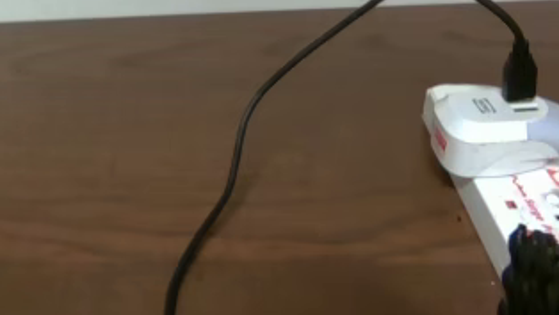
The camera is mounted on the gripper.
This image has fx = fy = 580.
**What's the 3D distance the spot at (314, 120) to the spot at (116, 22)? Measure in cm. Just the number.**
27.5

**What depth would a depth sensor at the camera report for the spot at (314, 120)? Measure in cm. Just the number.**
44.1

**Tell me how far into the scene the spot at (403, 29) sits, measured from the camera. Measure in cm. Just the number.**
56.6

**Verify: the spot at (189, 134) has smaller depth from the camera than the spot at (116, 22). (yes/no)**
yes

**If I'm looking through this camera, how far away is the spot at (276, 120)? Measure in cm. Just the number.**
44.1

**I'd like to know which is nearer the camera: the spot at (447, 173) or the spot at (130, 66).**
spot at (447, 173)

